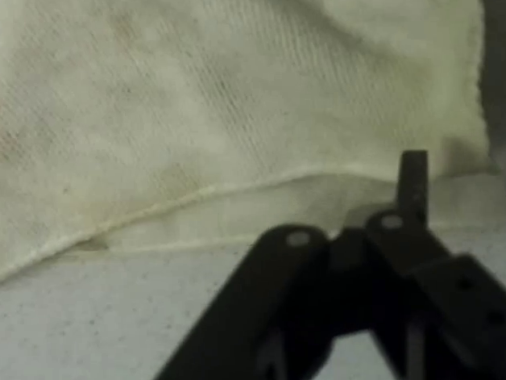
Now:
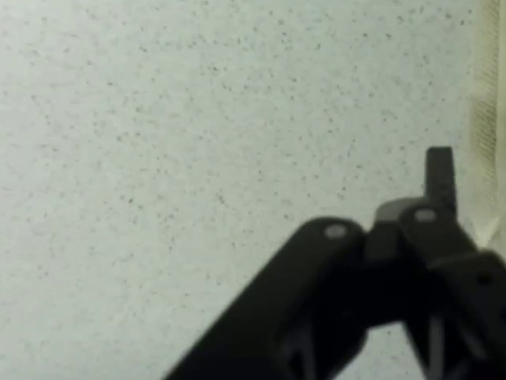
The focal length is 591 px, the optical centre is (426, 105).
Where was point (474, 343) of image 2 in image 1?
on the gripper
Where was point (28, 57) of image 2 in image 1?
out of view
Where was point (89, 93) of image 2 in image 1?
out of view
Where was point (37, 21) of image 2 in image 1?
out of view
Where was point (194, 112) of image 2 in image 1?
out of view
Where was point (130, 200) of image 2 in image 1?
out of view
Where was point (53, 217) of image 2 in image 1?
out of view
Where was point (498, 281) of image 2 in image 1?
on the gripper
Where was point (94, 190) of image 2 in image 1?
out of view
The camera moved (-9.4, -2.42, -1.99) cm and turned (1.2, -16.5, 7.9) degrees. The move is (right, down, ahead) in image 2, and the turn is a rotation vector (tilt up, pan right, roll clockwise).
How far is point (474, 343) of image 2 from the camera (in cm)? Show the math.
In image 1: it moves with the camera, so can't triangulate
Depth by eye ≈ 8.5 cm
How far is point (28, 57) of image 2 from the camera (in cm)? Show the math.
In image 1: out of view, so can't triangulate
Depth by eye ≈ 28.1 cm
